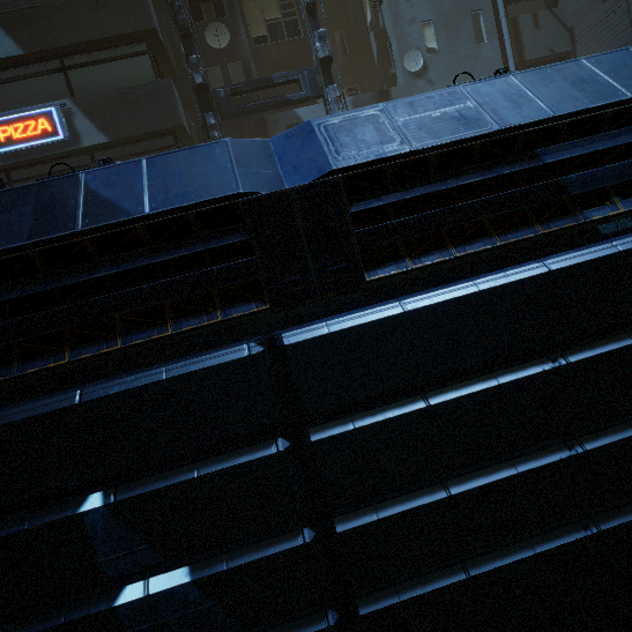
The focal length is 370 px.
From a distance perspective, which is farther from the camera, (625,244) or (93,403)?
(625,244)

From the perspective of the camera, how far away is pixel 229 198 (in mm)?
3697

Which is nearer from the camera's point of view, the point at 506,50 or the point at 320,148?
the point at 320,148

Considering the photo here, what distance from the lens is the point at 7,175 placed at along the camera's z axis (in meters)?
11.8

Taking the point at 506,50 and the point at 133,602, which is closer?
the point at 133,602

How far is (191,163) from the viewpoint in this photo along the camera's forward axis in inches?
156

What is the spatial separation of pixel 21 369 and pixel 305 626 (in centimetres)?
373

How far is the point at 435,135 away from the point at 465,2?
1711 centimetres

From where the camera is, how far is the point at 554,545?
3.84 meters

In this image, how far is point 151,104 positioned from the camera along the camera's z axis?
1191 centimetres

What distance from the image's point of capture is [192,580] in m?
3.41

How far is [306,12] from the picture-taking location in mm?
13033

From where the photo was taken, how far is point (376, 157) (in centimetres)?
383

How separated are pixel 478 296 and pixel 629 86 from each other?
3183mm

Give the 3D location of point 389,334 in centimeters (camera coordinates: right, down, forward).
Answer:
(69, 17, 344)

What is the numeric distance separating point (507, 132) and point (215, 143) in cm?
317

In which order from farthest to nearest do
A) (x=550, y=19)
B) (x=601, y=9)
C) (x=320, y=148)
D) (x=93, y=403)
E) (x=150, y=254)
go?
(x=550, y=19) → (x=601, y=9) → (x=320, y=148) → (x=150, y=254) → (x=93, y=403)

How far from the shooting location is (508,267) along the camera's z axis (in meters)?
3.94

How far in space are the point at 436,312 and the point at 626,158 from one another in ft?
10.3

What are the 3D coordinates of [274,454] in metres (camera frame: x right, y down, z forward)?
(-0.39, 1.28, 3.41)

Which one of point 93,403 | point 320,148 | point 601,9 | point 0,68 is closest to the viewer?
point 93,403

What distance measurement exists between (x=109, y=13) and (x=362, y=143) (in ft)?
41.9

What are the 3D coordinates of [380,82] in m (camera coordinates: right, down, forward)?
(3.13, -11.31, 18.03)
